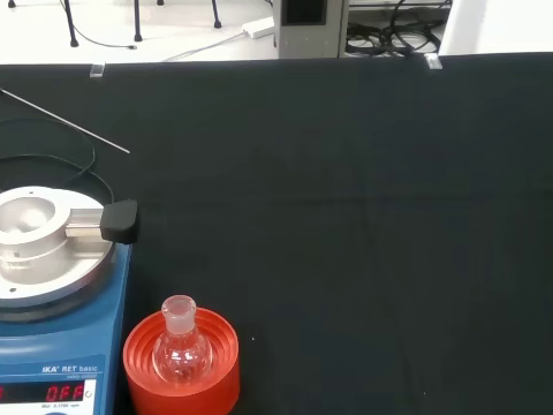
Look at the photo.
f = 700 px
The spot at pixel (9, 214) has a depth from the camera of 59cm.
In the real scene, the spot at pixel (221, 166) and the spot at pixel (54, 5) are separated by 226cm, point to point.
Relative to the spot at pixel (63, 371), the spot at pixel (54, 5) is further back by 227cm.
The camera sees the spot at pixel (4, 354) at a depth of 55cm.
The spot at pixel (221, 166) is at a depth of 85cm.
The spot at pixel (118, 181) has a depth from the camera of 82cm.
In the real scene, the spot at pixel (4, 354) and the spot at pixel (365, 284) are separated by 34cm, point to point.
